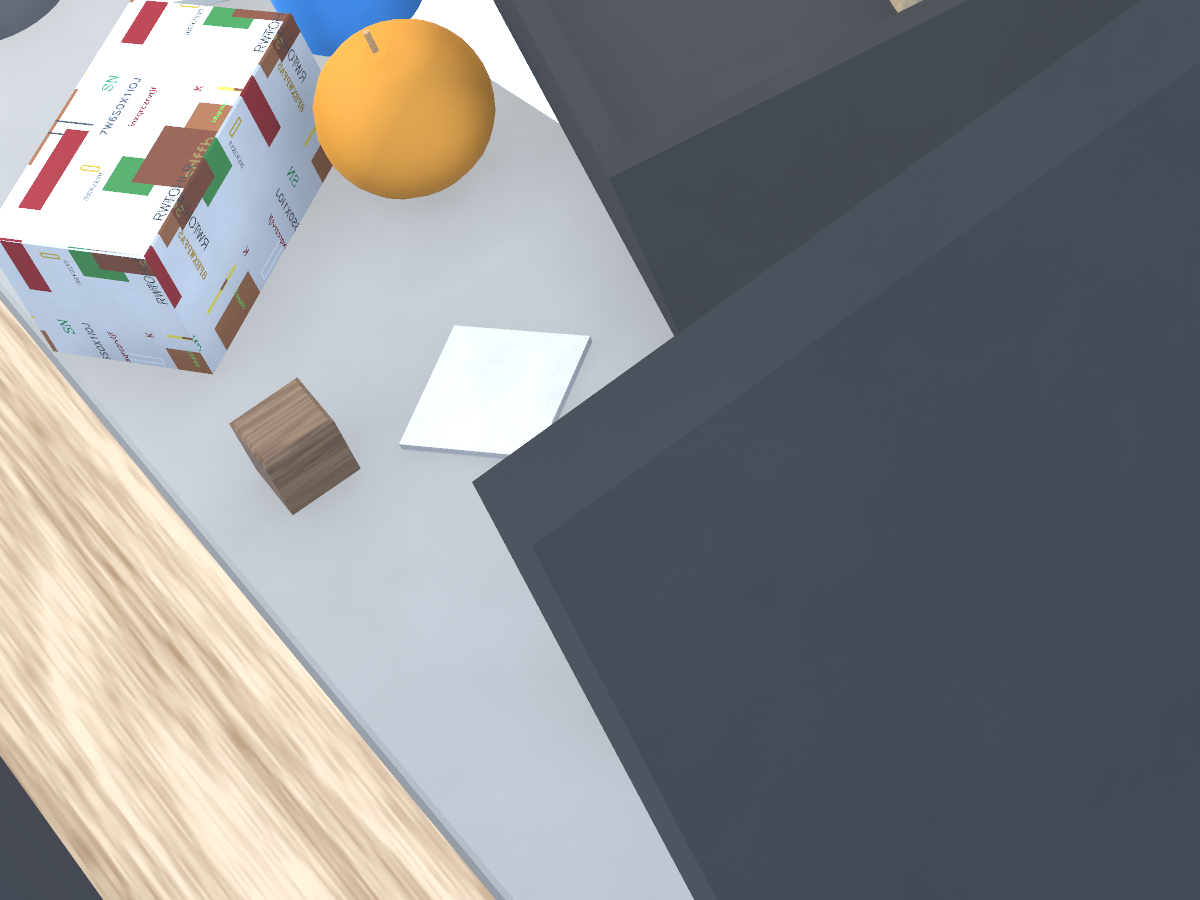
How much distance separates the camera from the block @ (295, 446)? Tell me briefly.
About 140 cm.
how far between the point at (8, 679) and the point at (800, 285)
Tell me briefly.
Best guess: 196 cm.
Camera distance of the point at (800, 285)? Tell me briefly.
Approximately 67 cm.
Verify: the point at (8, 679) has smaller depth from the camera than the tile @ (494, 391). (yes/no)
No
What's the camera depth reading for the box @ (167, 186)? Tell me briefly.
About 145 cm from the camera.
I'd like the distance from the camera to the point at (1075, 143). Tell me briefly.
It's 68 cm away.
